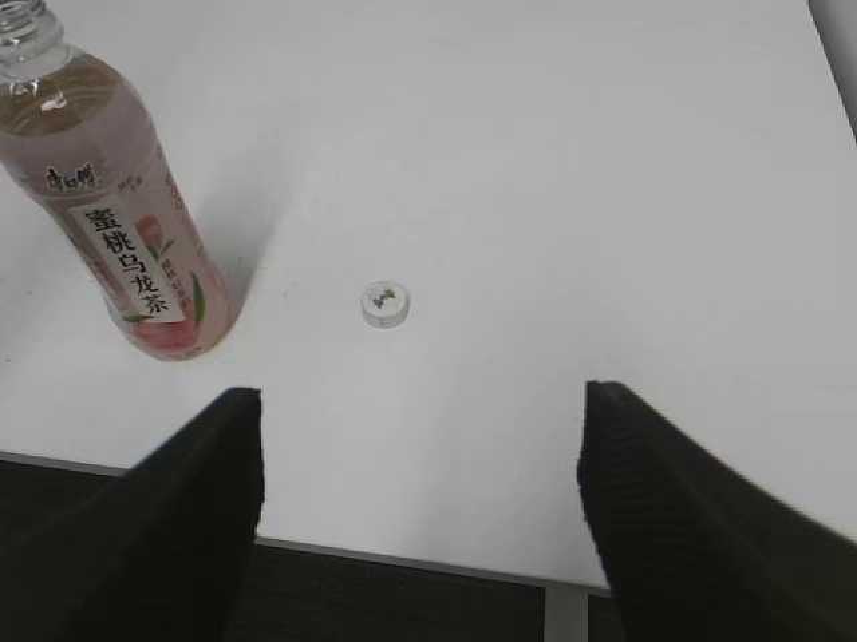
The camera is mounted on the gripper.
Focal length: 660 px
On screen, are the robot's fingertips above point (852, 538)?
Yes.
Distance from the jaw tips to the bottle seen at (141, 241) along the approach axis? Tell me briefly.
Around 7.7 inches forward.
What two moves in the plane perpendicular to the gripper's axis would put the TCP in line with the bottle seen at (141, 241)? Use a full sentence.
It's 5.1 inches left and 1.2 inches down in the gripper's frame.
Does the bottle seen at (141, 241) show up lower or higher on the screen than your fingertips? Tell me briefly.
In the photo, the bottle seen at (141, 241) appears higher than the fingertips.
